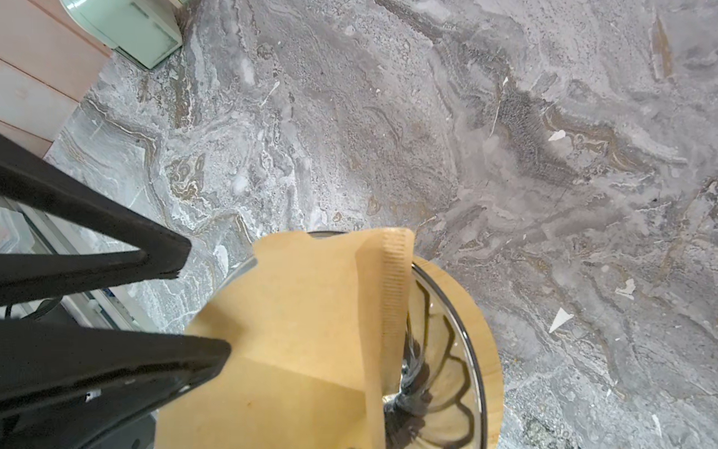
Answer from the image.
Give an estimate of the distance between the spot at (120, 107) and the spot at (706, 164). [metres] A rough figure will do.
0.57 m
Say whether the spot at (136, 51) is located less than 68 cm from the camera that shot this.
Yep
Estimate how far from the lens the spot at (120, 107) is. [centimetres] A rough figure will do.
47 cm
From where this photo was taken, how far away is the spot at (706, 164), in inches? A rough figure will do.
9 in
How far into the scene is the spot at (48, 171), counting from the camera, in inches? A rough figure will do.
5 in
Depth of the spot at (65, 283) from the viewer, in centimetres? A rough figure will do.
14 cm
